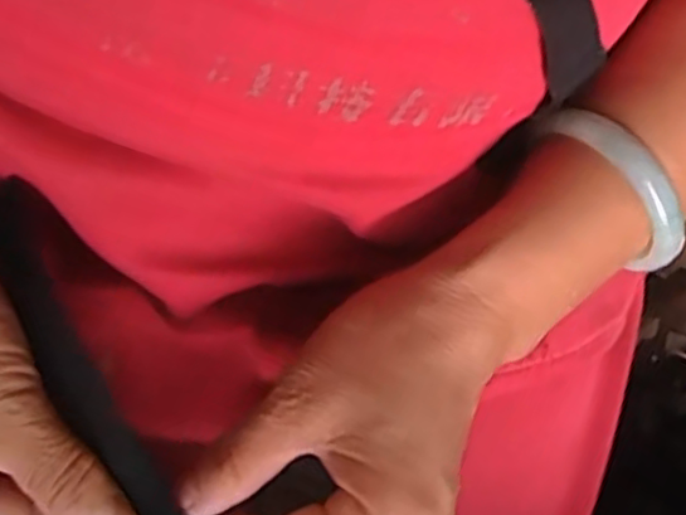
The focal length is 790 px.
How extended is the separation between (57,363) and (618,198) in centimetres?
20.1

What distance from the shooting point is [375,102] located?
0.246 metres

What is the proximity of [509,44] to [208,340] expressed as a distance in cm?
18.5

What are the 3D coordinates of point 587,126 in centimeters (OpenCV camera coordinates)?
(8.9, -4.8, 29.0)

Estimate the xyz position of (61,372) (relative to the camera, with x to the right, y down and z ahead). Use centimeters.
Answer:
(-9.5, 3.9, 26.4)

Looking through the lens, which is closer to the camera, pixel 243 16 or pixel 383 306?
pixel 243 16

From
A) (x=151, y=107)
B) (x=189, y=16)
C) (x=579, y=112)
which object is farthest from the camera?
(x=579, y=112)

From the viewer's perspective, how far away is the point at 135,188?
0.265 meters

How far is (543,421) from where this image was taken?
1.243 feet

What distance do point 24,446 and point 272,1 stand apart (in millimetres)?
154

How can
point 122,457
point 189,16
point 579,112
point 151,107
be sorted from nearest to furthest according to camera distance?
point 189,16
point 151,107
point 122,457
point 579,112

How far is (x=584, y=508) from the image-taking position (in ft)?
1.270

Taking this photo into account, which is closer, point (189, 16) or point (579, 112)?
point (189, 16)

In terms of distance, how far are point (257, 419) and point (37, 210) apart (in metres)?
0.105

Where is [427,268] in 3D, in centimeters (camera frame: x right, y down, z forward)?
(2.9, 0.4, 27.7)

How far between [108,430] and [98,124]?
0.102 m

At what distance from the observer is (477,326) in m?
0.268

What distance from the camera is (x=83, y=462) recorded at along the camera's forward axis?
0.252 metres

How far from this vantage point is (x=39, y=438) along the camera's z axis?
0.803ft

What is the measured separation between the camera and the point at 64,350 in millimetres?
265

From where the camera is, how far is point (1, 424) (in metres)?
0.241

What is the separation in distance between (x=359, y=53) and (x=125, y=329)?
17.4cm

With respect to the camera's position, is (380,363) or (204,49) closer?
(204,49)
